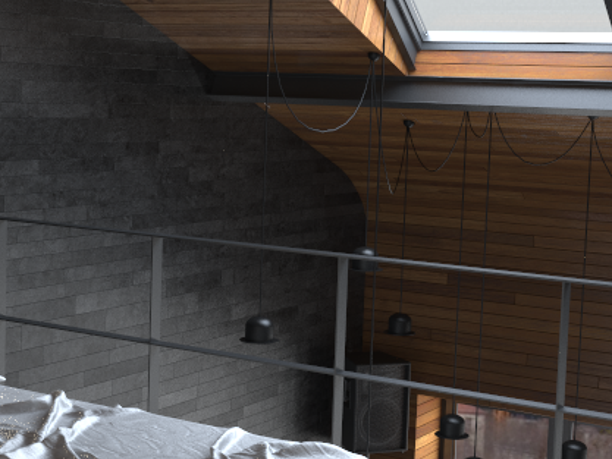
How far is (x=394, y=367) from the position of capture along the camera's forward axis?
9.78m

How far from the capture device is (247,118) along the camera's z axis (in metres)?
8.70

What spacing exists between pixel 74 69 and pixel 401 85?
1.91m

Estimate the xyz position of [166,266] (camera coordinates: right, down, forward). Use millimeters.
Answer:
(-867, 228, 8067)

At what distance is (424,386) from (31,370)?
9.25ft

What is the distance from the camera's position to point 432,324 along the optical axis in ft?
33.1

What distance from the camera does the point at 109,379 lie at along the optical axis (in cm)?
767

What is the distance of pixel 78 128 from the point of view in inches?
285

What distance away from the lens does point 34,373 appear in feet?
23.3

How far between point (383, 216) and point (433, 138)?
1.63 metres

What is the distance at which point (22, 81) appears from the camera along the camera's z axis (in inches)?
269

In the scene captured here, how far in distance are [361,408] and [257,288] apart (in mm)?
1374

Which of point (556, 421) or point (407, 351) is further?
point (407, 351)

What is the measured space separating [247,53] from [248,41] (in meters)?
0.21

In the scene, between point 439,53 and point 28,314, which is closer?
point 28,314

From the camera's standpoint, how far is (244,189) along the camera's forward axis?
875cm

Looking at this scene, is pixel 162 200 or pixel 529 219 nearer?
pixel 162 200

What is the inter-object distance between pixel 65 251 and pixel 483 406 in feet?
14.5

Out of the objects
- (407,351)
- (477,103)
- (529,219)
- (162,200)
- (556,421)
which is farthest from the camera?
(407,351)

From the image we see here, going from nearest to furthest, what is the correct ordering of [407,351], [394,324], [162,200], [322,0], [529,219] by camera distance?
1. [322,0]
2. [162,200]
3. [394,324]
4. [529,219]
5. [407,351]

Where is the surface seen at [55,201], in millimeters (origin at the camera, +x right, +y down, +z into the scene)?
(-1381, -153, 7128)

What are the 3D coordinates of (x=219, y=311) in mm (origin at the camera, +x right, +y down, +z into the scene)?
(-574, 544, 8612)

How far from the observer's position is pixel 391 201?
396 inches
